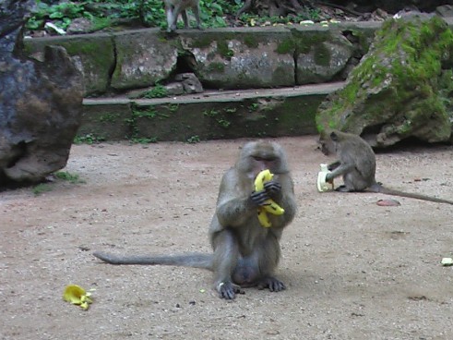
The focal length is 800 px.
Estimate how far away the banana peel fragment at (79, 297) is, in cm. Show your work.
Edge pixels: (63, 289), (92, 303)
Physical size: about 16.7 cm
Size in the image = sqrt((92 - 63)^2 + (303 - 289)^2) = 32 px
Depth = focal length * physical size / size in the image = 800 * 16.7 / 32 = 417.5 cm
